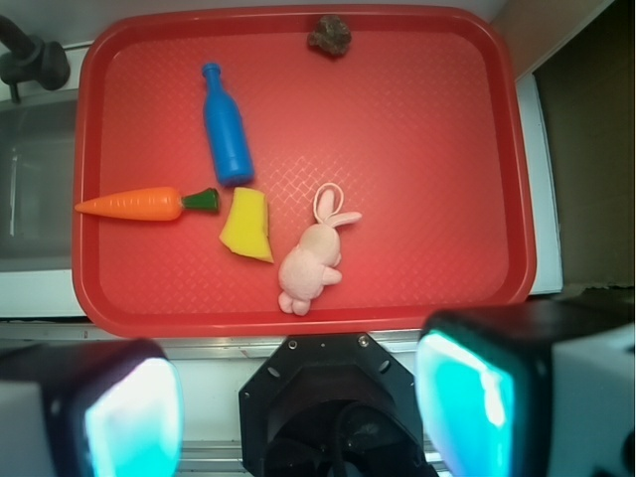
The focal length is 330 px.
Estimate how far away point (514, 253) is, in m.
0.295
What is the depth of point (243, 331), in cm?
27.3
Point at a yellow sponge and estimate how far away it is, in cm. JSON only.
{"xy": [249, 227], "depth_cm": 27.2}
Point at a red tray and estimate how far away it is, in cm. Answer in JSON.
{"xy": [477, 150], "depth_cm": 30.8}
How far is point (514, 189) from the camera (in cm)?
29.5
